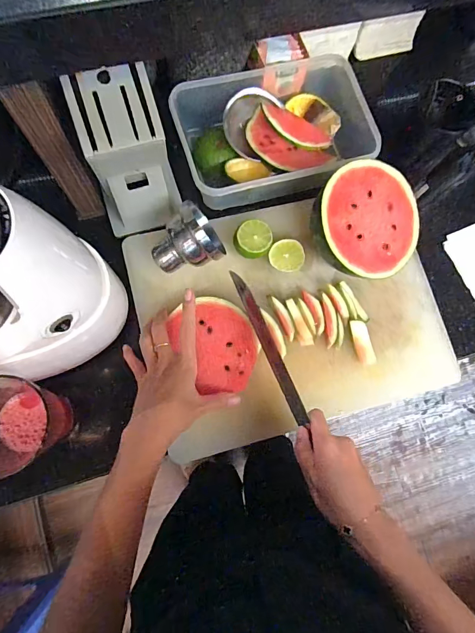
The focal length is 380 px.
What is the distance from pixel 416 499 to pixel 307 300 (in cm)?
117.1

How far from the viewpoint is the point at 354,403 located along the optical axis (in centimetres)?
50.2

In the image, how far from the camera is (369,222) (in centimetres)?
46.0

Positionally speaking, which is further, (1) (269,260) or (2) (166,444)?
(1) (269,260)

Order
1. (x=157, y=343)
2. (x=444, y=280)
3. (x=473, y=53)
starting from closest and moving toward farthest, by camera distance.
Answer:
(x=157, y=343)
(x=444, y=280)
(x=473, y=53)

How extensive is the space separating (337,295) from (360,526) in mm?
268

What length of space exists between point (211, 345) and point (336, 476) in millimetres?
206

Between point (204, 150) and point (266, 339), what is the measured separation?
0.289 meters

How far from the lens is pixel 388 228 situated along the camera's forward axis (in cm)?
46.9

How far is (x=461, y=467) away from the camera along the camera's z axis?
1.368 metres

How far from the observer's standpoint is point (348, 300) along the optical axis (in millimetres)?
505

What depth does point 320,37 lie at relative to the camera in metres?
0.564

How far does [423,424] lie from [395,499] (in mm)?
281

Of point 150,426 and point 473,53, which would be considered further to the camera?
point 473,53

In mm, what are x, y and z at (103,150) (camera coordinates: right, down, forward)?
(-124, -154, 356)

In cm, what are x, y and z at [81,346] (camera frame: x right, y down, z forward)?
(-19.5, 3.8, 47.8)

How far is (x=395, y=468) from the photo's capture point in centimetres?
135.2

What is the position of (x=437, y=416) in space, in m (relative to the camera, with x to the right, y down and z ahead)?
(0.726, 0.363, 1.392)

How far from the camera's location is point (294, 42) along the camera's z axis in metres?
0.525

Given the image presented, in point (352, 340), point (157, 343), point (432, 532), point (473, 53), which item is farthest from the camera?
point (432, 532)

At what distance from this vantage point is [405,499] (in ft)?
4.356

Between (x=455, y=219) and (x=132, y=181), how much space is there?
47.9 centimetres

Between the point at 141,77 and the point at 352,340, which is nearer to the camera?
the point at 141,77
